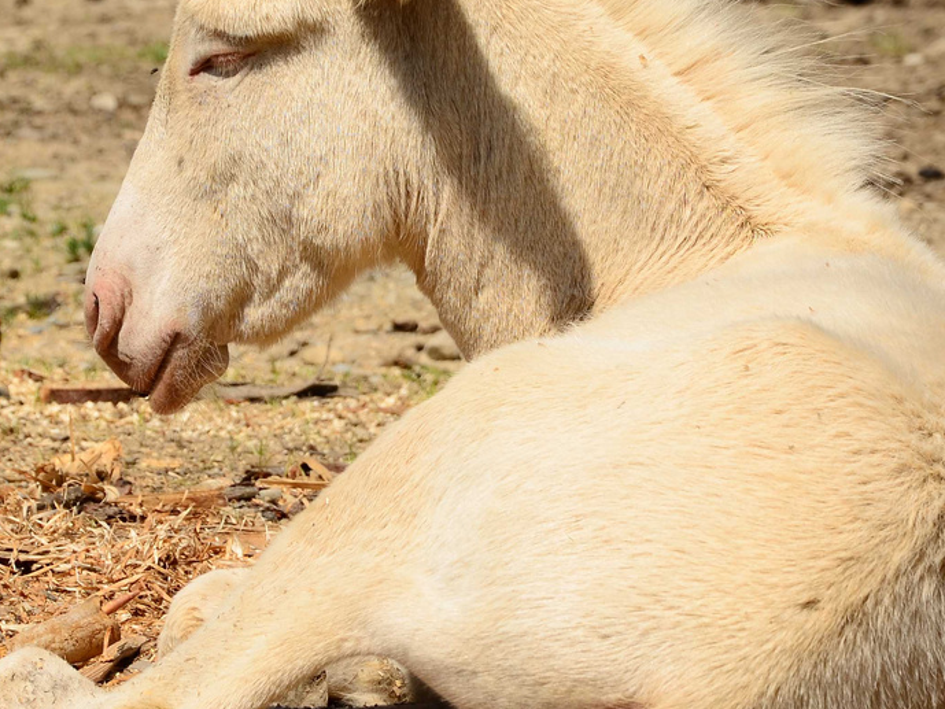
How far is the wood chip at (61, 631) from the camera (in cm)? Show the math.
Edge pixels: (6, 653), (100, 608)
Actual size ~ 19.7 cm
Size in pixels = sqrt((100 - 6)**2 + (653 - 608)**2) = 104 px
Focal length ~ 1870 px
Distance = focal length * actual size / size in pixels = 1870 * 19.7 / 104 = 354.2 cm
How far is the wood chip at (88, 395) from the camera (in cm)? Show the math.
Edge pixels: (39, 393), (136, 393)
Actual size ~ 27.9 cm
Size in pixels = 136 - 39 = 97 px
Distance = focal length * actual size / size in pixels = 1870 * 27.9 / 97 = 537.9 cm
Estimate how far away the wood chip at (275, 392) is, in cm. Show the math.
Edge pixels: (214, 394), (339, 388)
Actual size ~ 37.5 cm
Size in pixels = sqrt((339 - 214)**2 + (394 - 388)**2) = 125 px
Distance = focal length * actual size / size in pixels = 1870 * 37.5 / 125 = 561.0 cm
